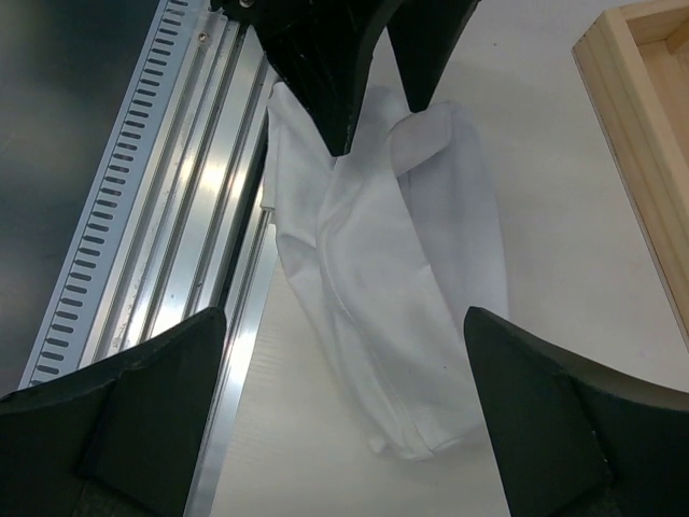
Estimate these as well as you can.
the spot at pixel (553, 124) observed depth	40.1 centimetres.
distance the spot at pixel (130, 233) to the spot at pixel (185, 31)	20.0 centimetres.
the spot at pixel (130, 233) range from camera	36.0 centimetres.
